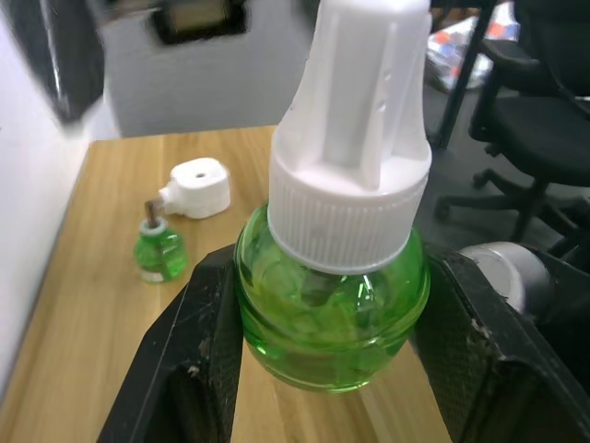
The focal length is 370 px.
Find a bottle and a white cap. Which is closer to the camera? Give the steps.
Bottle: at (160, 253), depth ≈ 29.6 cm
White cap: at (351, 157), depth ≈ 5.6 cm
Depths: 5.6 < 29.6
Closer: white cap
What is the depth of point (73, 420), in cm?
22.8
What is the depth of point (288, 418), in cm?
23.6
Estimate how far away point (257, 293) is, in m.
0.069
